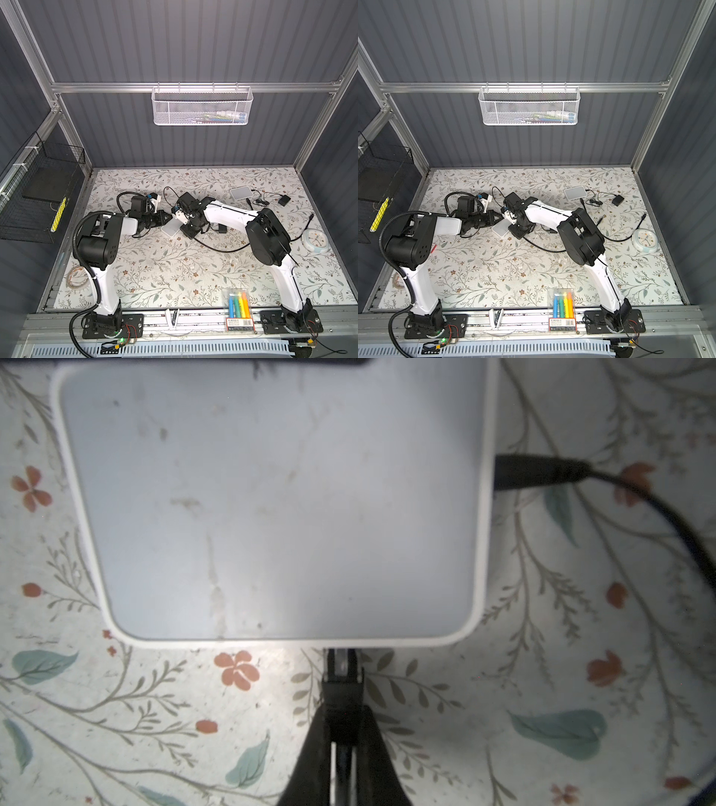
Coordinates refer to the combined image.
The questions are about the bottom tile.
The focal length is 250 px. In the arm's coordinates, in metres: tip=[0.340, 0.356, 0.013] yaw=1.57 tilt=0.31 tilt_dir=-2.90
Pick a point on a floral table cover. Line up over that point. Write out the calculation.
Floral table cover: pixel (155, 707)
Where the gripper would land: (342, 716)
Gap right in the image ≈ -0.077 m
Gap up in the image ≈ -0.001 m
Image right, in the arm's axes = (cos(yaw), sin(yaw)) = (cos(1.57), sin(1.57)) = (0.001, 1.000)
Image up, in the arm's axes = (-sin(yaw), cos(yaw)) = (-1.000, 0.001)
Move = gap right × image right + gap up × image up = -0.077 × (0.001, 1.000) + (-0.001) × (-1.000, 0.001) = (0.001, -0.077) m
Goal = tip + move = (0.340, 0.356) + (0.001, -0.077) = (0.341, 0.279) m
Distance to move = √(0.001² + (-0.077)²) = 0.077 m
Already lined up (within 0.02 m)? 0.077 ≥ 0.02, so no
